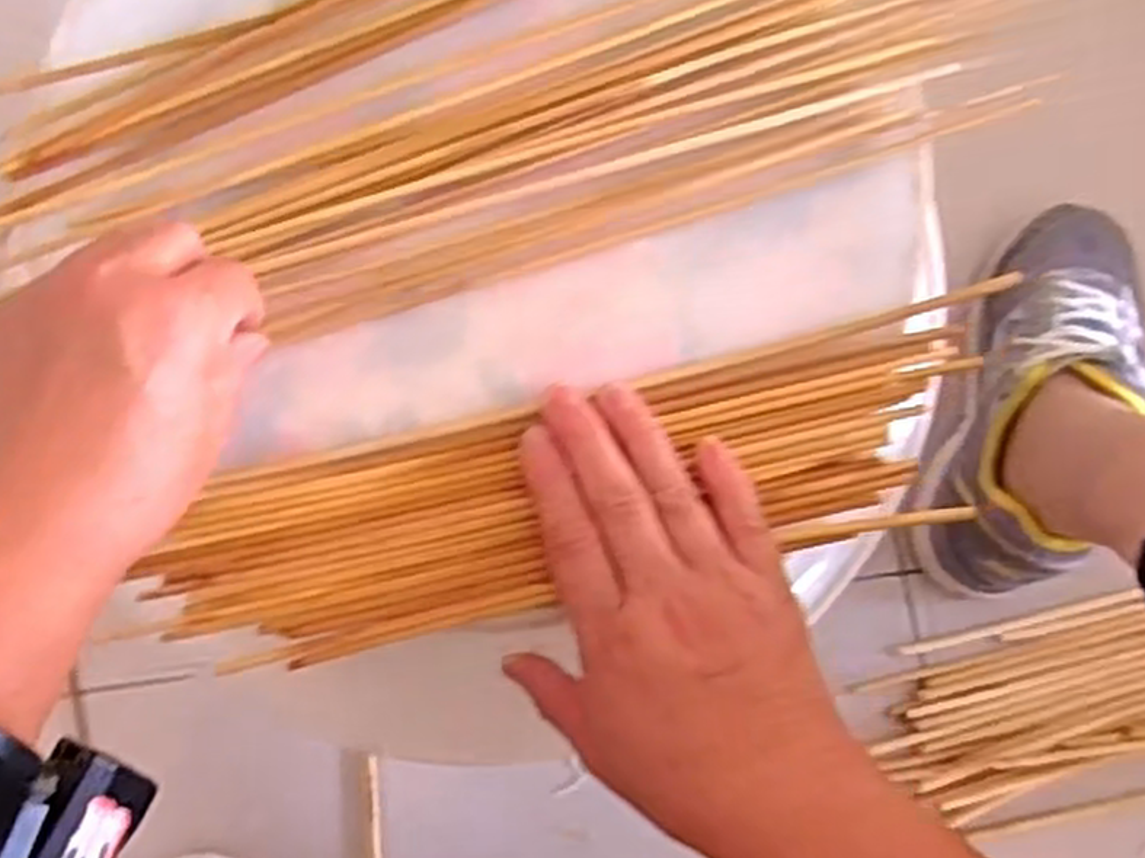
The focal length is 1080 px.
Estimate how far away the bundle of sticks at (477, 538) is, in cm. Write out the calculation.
Opposite edges: (128, 578), (944, 375)
Actual size ≈ 29.7 cm
Apparent size = √((944 − 128)² + (578 − 375)²) = 841 px
Distance = focal length × actual size ÷ apparent size = 1080 × 29.7 ÷ 841 = 38.1 cm
